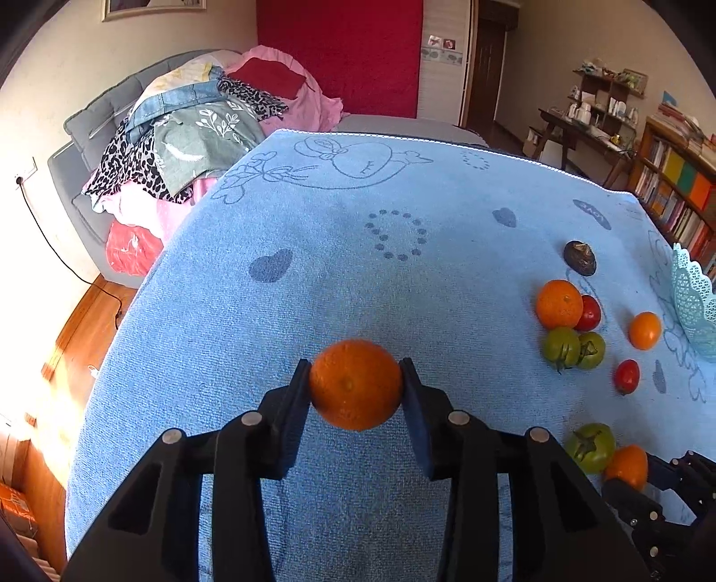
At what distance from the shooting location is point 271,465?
0.060 metres

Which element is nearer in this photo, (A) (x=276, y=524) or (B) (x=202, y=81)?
(A) (x=276, y=524)

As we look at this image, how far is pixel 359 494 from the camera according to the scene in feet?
0.353

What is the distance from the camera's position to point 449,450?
0.065 meters

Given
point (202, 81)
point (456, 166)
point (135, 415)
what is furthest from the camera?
point (202, 81)

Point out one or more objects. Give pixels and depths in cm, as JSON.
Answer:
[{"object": "dimpled orange mandarin", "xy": [356, 390], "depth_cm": 9.6}, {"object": "blue towel", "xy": [358, 251], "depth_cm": 21.3}]

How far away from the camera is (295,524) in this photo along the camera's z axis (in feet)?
0.314

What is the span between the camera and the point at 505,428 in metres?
0.128

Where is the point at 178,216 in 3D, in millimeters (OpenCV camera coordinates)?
(-583, -263, 745)

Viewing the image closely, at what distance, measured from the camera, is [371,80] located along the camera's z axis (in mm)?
2202

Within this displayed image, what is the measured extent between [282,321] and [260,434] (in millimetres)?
104

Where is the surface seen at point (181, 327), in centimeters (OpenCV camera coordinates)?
(-11.9, 2.2, 16.0)

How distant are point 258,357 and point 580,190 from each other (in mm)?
550

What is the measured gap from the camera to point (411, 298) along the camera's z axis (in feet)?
0.603

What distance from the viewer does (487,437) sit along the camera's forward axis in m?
0.063

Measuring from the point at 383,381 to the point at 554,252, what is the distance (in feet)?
0.807

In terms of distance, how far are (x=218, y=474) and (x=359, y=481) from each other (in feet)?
0.282

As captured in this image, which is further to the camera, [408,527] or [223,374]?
[223,374]
